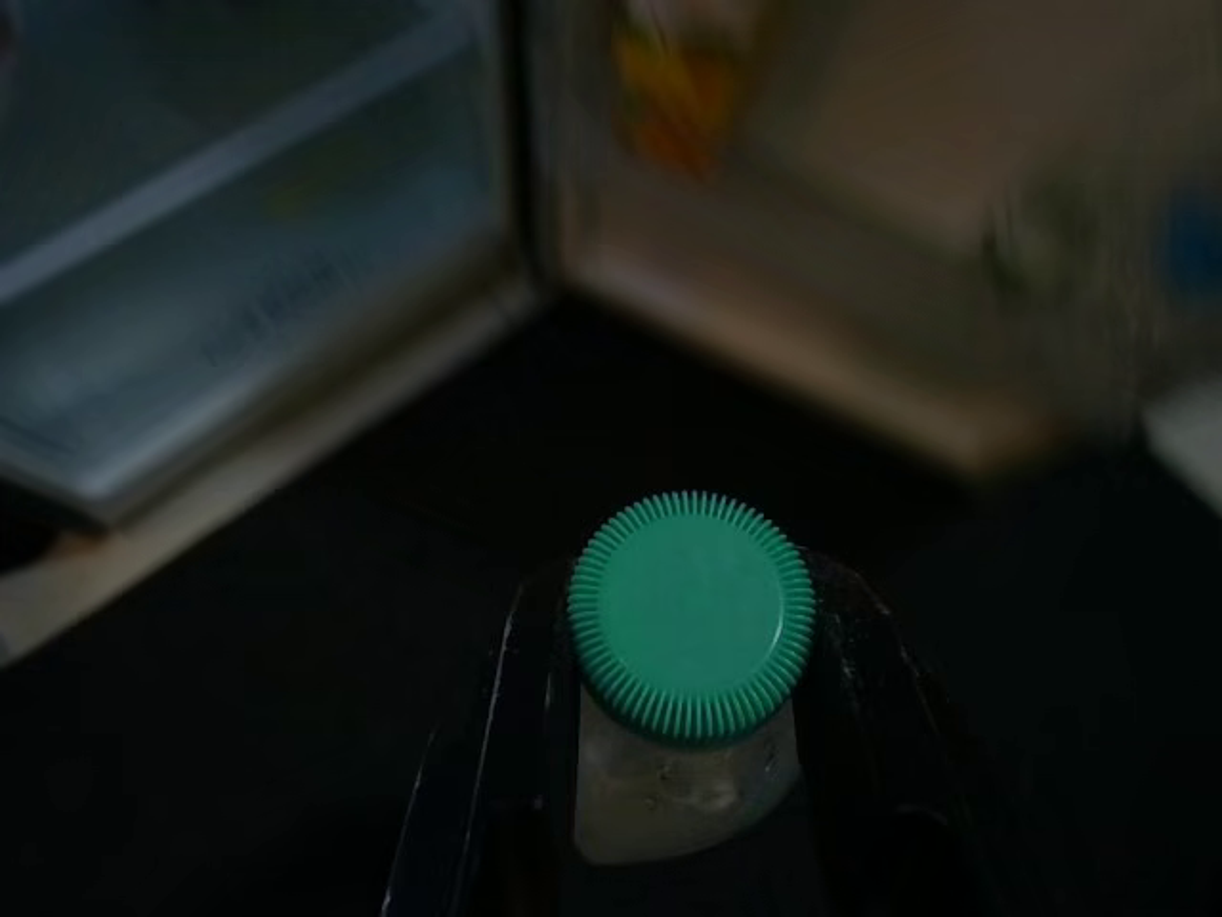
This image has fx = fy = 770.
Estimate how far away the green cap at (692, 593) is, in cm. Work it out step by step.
Real size ≈ 2.8 cm
Endpoints: (692, 493), (692, 744)
Size in the image = 744 − 493 = 251 px
Distance = focal length × real size / size in the image = 770 × 2.8 / 251 = 8.6 cm
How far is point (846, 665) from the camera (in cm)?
7.7
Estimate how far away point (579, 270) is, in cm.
72.6
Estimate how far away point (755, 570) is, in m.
0.09
